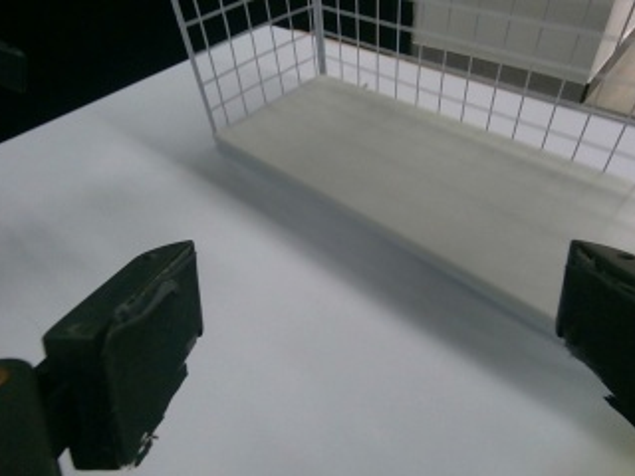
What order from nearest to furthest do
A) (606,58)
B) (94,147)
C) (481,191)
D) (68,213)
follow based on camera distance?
(481,191), (68,213), (94,147), (606,58)

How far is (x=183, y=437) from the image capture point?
0.240m

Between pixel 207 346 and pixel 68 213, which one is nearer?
pixel 207 346

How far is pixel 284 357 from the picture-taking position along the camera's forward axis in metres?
0.265

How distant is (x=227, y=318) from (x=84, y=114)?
13.96 inches

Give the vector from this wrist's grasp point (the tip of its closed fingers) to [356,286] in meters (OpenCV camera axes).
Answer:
(0.011, 0.027, 0.182)

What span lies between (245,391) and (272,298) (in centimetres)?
6.6

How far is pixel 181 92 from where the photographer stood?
0.515 metres

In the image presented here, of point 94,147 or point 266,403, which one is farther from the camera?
point 94,147

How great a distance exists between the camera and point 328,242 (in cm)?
32.5

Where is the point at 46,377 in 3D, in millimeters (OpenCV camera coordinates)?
(-38, 20, 63)

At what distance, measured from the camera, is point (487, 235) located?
291 mm

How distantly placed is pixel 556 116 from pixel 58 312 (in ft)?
1.488

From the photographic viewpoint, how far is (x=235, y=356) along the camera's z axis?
0.887 feet

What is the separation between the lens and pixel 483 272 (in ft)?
0.885

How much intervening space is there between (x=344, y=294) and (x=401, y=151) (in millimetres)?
146

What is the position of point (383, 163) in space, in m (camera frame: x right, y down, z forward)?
(0.056, -0.062, 0.358)

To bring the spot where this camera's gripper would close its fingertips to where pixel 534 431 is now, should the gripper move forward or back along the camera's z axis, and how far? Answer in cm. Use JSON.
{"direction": "forward", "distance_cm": 10.4}

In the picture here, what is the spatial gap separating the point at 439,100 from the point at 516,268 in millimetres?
210

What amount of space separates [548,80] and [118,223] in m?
1.725

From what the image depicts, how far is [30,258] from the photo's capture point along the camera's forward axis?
348mm

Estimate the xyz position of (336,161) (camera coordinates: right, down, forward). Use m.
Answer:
(0.017, -0.065, 0.368)

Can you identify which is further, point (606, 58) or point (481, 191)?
point (606, 58)

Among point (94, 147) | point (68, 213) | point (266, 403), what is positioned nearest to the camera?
point (266, 403)

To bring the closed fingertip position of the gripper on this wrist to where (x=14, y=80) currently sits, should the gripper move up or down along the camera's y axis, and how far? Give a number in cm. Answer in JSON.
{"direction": "up", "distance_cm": 9.9}

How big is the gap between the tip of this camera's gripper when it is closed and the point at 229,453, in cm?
17.3

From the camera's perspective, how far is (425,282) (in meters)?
0.289
